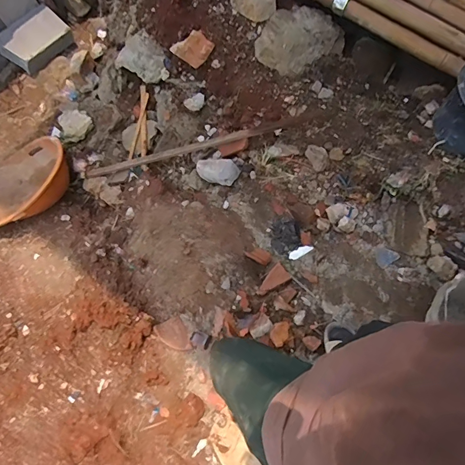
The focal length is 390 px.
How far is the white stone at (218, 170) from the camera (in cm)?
147.6
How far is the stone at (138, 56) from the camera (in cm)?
175.0
